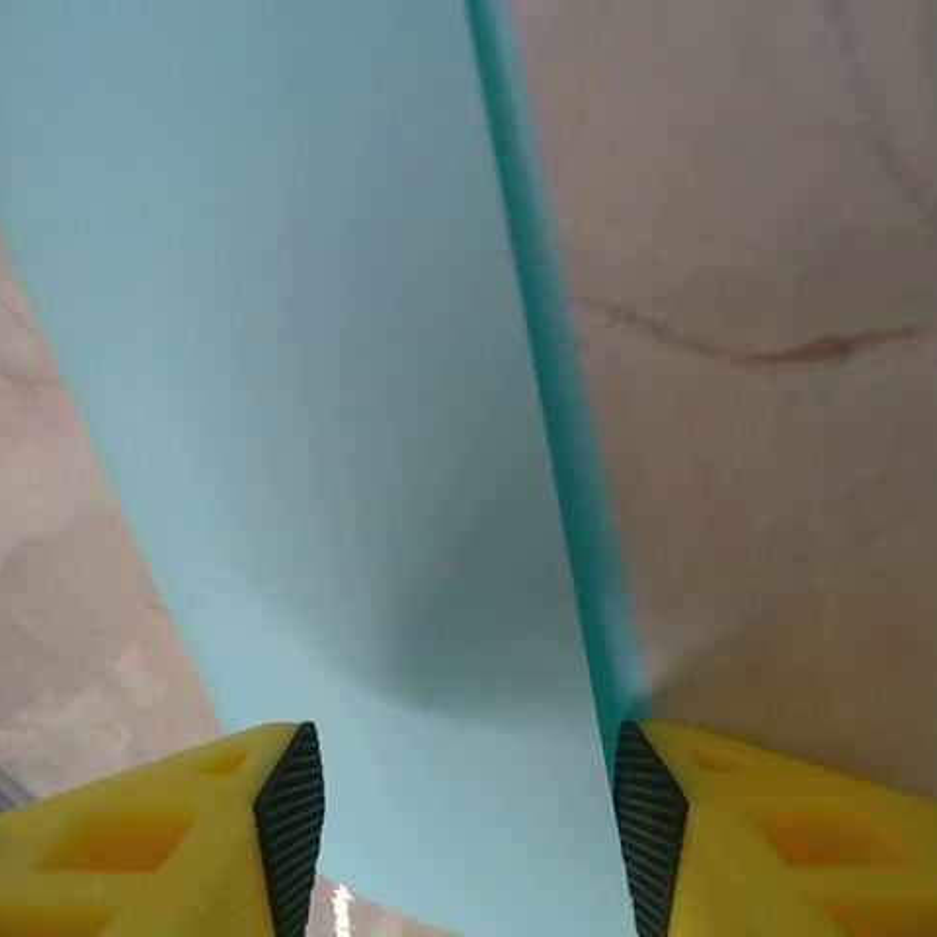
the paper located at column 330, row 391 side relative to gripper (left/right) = left
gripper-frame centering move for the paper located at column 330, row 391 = left by 0.02 m and up by 0.04 m
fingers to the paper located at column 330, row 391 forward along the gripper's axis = 0.02 m
